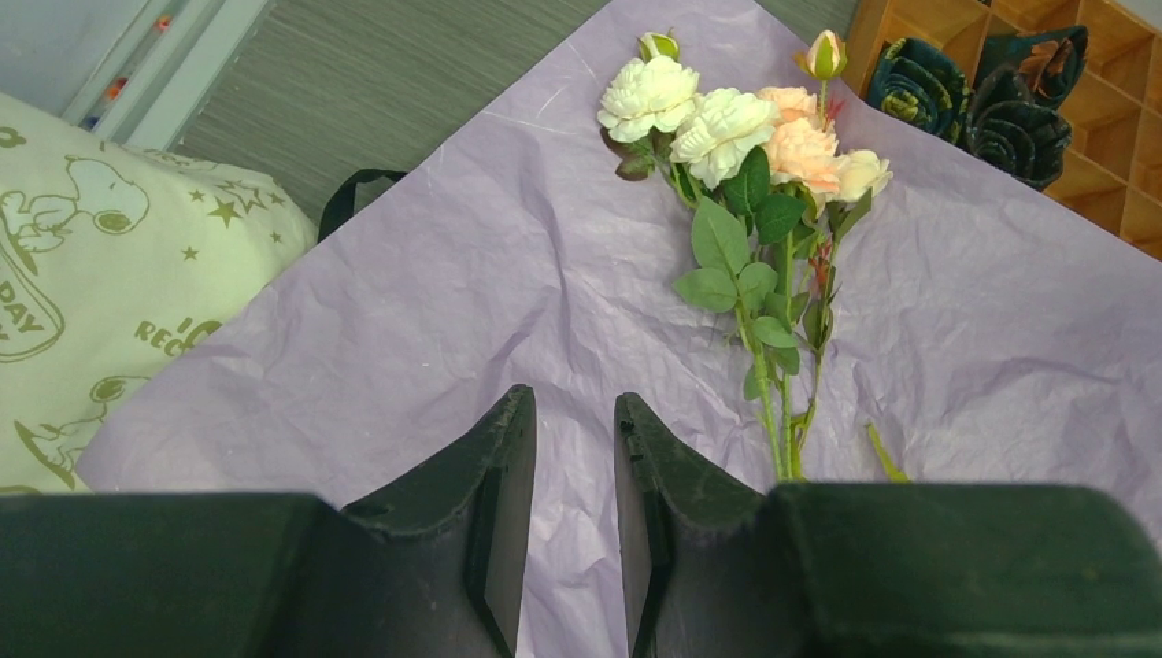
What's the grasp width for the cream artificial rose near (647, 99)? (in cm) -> The cream artificial rose near (647, 99): about 6.5 cm.
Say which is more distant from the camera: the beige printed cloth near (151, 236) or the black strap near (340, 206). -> The farther one is the black strap.
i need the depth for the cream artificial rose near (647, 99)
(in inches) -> Its depth is about 15.5 in.
